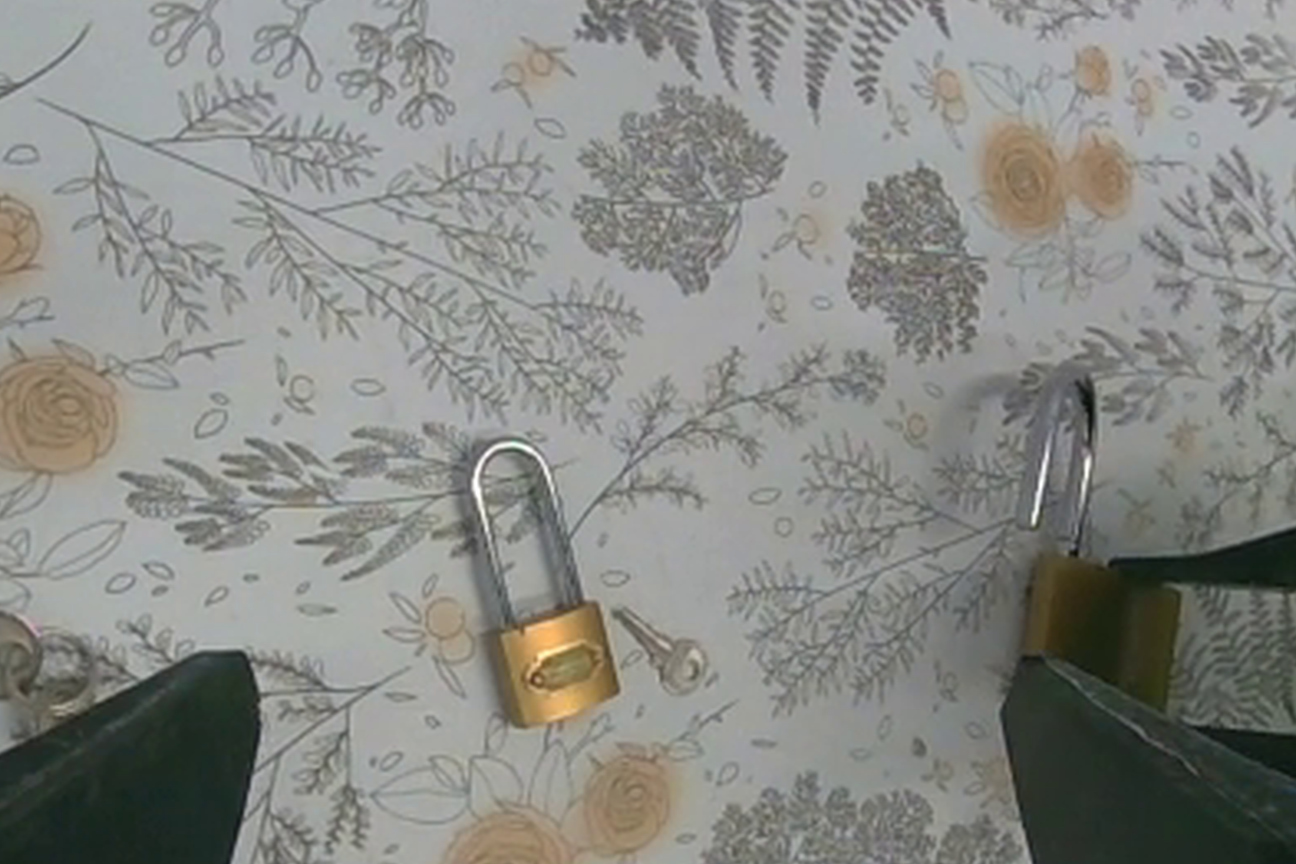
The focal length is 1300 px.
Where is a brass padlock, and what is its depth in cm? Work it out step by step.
Location: (555, 657)
Edges: (511, 438), (566, 716)
Apparent size = √((566 - 511)² + (716 - 438)²) = 283 px
True size ≈ 7.4 cm
Depth = focal length × true size / apparent size = 1300 × 7.4 / 283 = 34.0 cm
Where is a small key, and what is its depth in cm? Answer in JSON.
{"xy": [680, 657], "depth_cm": 36.6}
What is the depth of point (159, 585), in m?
0.296
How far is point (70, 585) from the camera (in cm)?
28.6
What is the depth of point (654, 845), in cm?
36.0
